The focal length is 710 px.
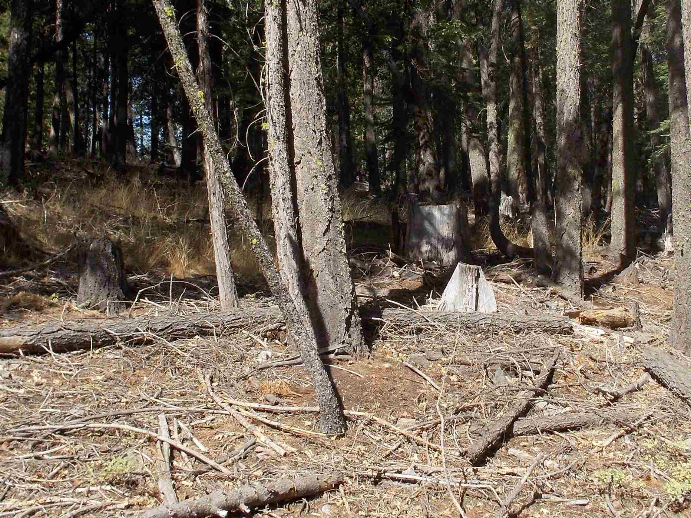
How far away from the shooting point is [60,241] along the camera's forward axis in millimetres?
10058

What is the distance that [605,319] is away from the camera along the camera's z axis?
8.56m

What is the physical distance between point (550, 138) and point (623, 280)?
16941 mm

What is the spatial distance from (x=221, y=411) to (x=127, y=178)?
10.4 meters

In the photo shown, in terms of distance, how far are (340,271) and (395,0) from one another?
6.87 meters

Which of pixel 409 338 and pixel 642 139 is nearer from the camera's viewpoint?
pixel 409 338

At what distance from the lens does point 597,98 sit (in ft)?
89.4

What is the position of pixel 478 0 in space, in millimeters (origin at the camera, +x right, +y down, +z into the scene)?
(4221, -8197, 21746)

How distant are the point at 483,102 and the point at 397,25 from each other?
8.54 meters

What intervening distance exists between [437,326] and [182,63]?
12.8ft

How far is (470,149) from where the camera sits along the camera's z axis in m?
16.6

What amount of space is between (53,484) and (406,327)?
3.78 m

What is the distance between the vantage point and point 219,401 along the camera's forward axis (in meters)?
5.93

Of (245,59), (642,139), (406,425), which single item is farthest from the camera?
(642,139)

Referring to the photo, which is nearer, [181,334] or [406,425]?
[406,425]

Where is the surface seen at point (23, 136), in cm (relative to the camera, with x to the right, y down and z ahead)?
(-592, -229, 1350)

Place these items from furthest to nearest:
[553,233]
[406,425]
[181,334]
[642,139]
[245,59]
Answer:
1. [642,139]
2. [553,233]
3. [245,59]
4. [181,334]
5. [406,425]

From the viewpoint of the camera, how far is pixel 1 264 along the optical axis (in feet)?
29.1

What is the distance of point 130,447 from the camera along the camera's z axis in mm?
5253

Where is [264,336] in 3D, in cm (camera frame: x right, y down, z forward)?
(-79, 76, 722)

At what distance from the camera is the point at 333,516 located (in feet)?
15.7

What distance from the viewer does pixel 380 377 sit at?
21.3 ft

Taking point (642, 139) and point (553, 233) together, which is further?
point (642, 139)
